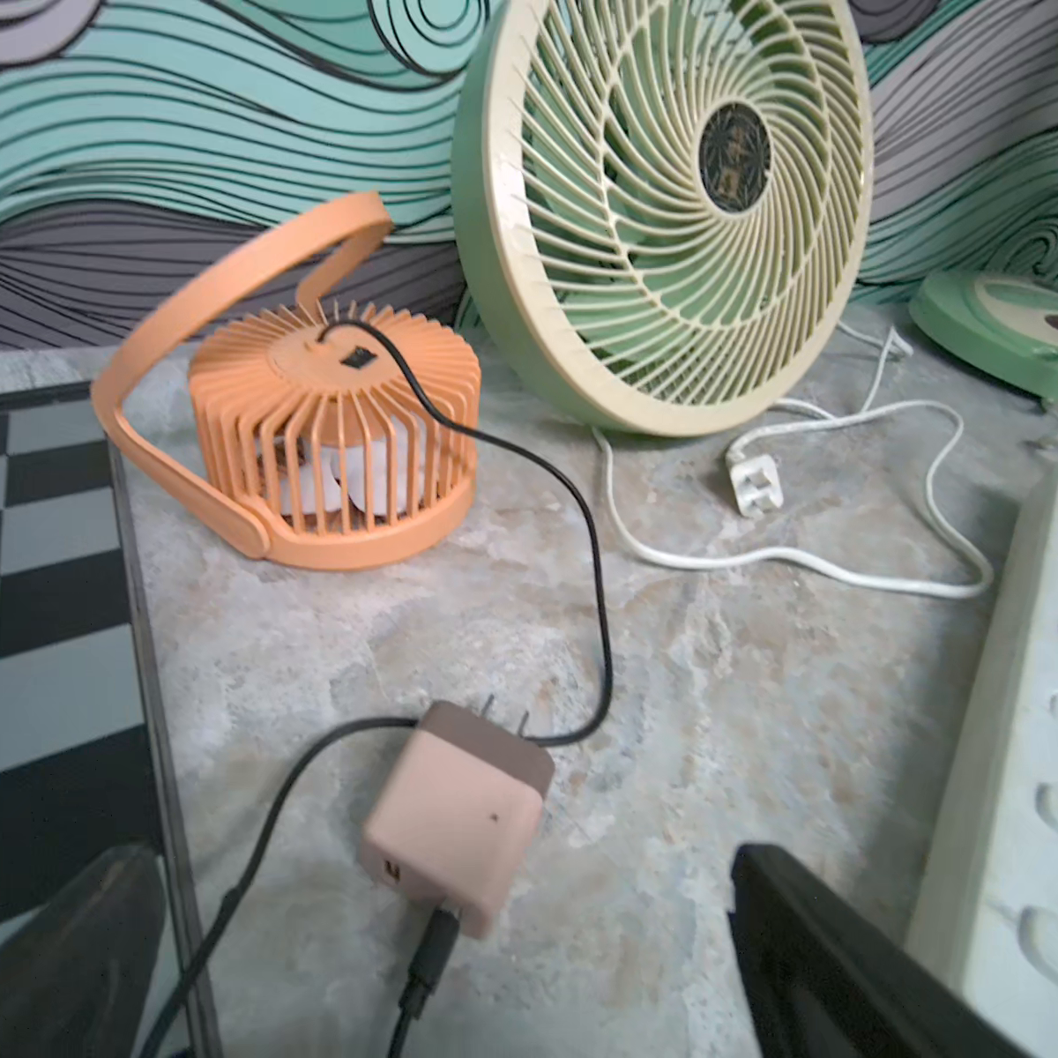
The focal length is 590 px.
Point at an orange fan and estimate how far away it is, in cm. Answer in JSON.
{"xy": [339, 479], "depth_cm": 22.3}
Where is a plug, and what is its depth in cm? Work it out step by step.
Location: (457, 813)
Edges: (386, 782), (525, 851)
Apparent size = √((525 - 386)² + (851 - 782)²) = 155 px
Actual size ≈ 3.9 cm
Distance from the camera = focal length × actual size / apparent size = 590 × 3.9 / 155 = 14.8 cm
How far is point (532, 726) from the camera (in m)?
0.200
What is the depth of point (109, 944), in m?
0.084
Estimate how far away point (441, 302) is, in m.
0.454
